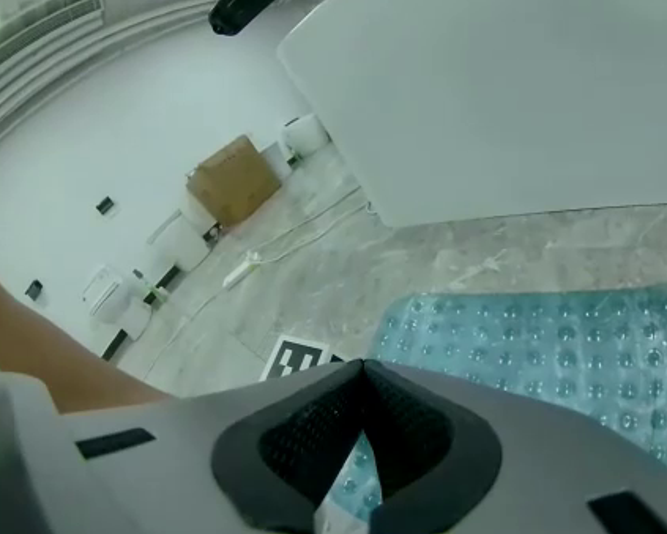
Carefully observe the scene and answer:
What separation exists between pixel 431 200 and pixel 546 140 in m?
0.294

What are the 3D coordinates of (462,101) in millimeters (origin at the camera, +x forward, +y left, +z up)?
(332, -227, 300)

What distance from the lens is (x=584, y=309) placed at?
240 millimetres

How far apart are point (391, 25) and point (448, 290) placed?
1.667 ft

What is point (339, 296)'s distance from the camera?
0.621 metres

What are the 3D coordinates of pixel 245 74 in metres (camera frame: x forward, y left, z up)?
(2.677, 1.317, 2.621)

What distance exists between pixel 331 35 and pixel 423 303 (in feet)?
1.871

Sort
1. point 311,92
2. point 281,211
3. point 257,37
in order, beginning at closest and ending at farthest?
point 311,92, point 281,211, point 257,37

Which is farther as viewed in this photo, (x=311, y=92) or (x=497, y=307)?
(x=311, y=92)

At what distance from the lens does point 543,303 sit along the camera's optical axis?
292mm

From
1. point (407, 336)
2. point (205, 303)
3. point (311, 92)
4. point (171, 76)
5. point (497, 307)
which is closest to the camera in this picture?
point (497, 307)

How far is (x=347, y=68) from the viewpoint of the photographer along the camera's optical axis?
397 mm

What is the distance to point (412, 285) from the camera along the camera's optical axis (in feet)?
1.635

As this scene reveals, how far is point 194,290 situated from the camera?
154.9cm

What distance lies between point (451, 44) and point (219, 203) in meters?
2.415

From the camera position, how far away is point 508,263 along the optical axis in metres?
0.381

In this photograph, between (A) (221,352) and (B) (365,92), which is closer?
(B) (365,92)

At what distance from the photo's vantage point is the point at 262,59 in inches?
109.28

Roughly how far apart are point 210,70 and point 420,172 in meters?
3.499

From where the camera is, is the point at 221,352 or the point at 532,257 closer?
the point at 532,257

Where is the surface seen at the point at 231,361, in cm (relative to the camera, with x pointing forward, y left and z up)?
(70.8, 32.1, -29.4)

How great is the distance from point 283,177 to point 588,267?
109.23 inches

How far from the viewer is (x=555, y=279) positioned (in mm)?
300
